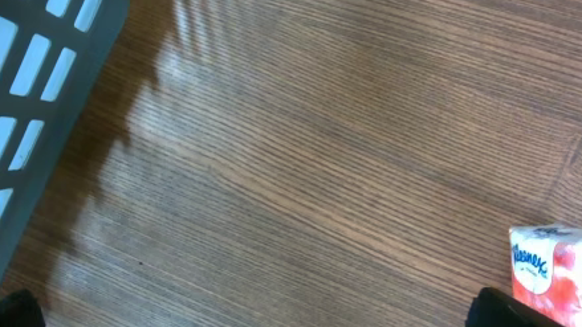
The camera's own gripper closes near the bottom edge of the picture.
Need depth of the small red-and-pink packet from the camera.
Approx. 0.163 meters.
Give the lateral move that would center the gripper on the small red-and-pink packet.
Right by 0.124 meters.
